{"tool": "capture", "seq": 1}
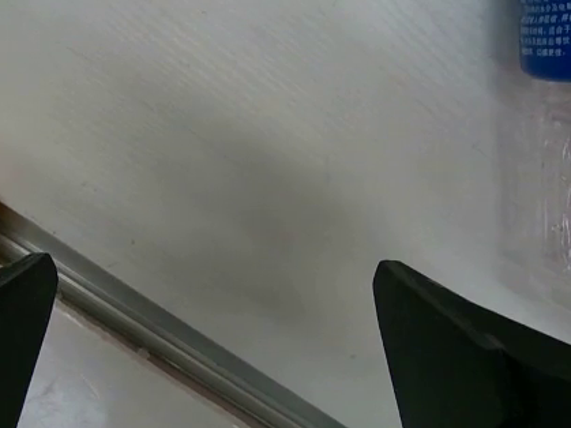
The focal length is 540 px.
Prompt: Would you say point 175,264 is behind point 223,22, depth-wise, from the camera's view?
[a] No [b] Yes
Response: [b]

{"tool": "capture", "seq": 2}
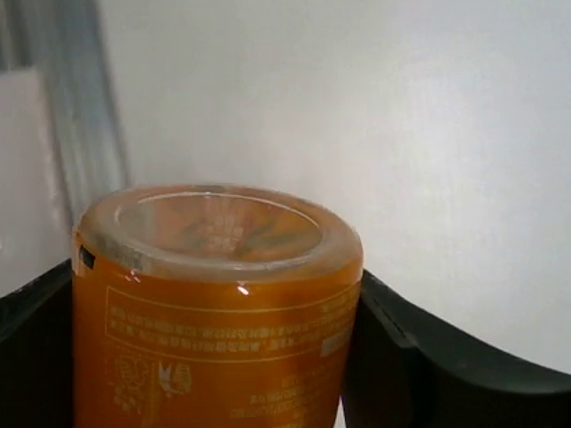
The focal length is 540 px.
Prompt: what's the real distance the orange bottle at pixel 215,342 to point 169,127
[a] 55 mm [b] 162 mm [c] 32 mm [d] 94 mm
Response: [b]

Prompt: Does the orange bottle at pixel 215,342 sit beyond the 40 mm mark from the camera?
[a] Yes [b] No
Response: [a]

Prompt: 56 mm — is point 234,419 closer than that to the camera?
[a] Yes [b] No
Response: [b]

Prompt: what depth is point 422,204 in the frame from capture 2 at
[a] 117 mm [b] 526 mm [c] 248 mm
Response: [c]

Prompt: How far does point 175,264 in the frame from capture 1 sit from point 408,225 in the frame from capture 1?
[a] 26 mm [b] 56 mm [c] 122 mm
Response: [c]

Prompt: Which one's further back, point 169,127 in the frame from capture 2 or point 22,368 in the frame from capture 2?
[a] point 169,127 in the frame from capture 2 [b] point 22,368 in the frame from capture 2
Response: [a]

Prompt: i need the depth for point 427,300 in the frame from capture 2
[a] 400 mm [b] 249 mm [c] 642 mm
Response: [b]

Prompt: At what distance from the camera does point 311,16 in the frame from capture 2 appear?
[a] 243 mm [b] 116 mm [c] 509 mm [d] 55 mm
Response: [a]

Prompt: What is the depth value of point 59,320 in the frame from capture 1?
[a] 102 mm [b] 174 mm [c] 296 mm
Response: [c]

